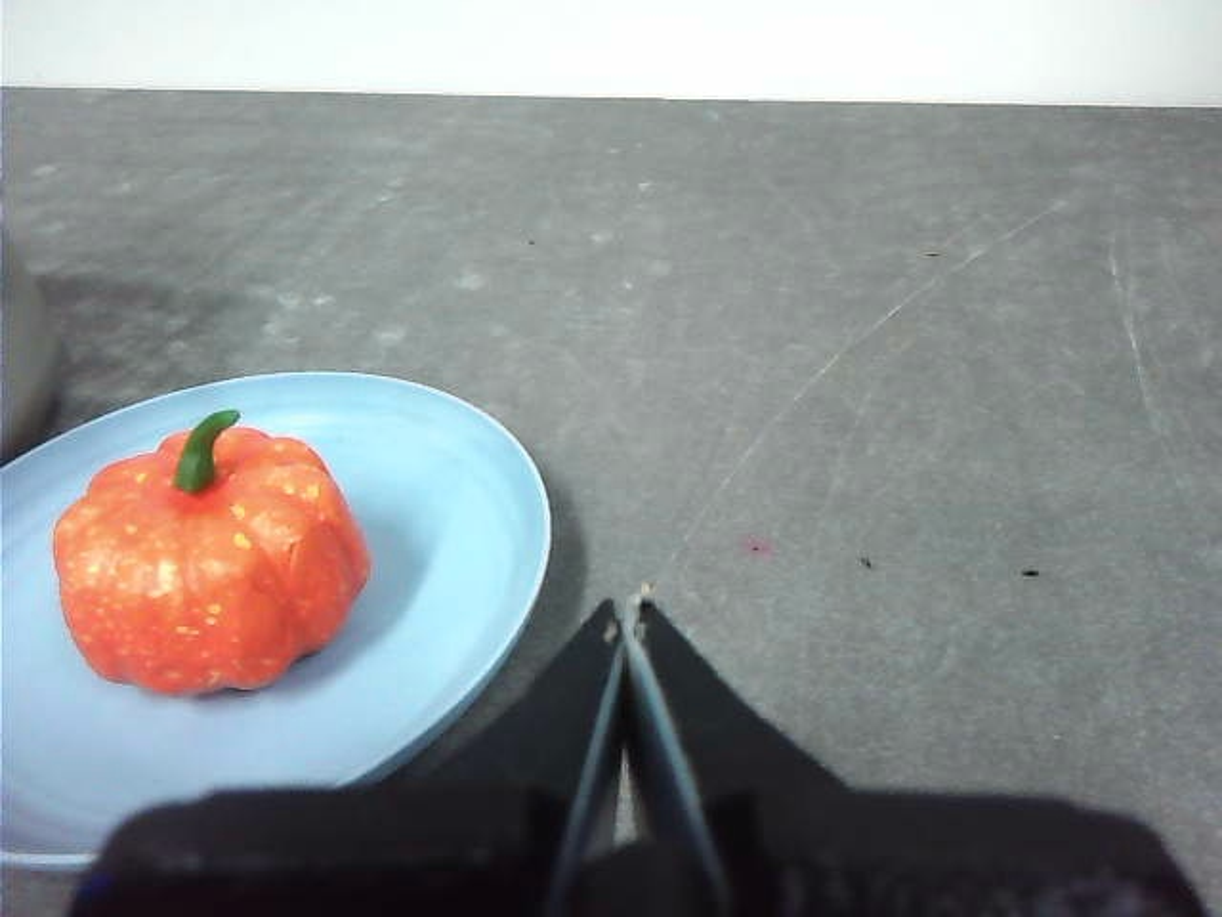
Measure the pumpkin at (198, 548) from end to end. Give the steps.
Physical size ≈ 7.5 cm
Edges: (151, 452), (265, 684)
Apparent size = √((265 − 151)² + (684 − 452)²) = 258 px
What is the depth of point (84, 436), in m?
0.313
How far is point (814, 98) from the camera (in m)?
0.699
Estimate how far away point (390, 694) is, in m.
0.248
